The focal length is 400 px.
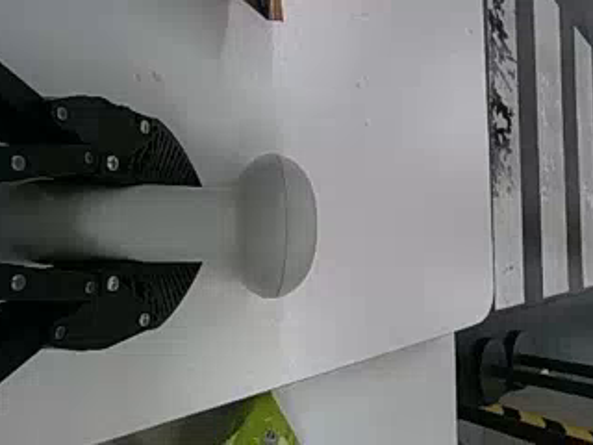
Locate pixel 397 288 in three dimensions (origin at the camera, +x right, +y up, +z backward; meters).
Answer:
(0.080, -0.052, -0.316)

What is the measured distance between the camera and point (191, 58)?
0.215 m

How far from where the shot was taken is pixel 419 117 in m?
0.342

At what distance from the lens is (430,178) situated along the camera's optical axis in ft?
1.145

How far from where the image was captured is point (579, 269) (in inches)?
113.47

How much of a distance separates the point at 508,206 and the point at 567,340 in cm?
126.2

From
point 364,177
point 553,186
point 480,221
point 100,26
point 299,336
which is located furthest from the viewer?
point 553,186

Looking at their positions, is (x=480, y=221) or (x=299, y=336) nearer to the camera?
(x=299, y=336)

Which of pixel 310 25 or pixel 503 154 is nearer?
pixel 310 25

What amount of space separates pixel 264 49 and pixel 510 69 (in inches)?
98.10

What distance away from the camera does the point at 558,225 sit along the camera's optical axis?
2650mm

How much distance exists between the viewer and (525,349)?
2.165 meters

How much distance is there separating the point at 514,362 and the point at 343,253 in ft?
7.054

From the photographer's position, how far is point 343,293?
27.8cm

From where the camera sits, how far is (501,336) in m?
2.034

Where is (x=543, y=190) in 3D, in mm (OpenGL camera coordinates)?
(1595, 209, -2494)

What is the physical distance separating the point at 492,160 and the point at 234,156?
6.978 feet

